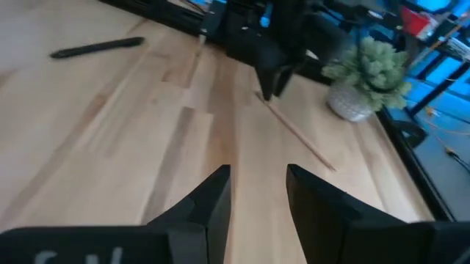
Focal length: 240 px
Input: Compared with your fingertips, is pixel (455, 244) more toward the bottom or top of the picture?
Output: bottom
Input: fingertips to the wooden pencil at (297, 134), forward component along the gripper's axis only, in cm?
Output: 25.6 centimeters
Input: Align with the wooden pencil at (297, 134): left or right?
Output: right
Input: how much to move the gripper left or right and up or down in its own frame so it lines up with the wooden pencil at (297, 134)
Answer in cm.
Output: right 7.9 centimeters; down 8.1 centimeters
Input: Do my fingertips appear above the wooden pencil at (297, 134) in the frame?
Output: no
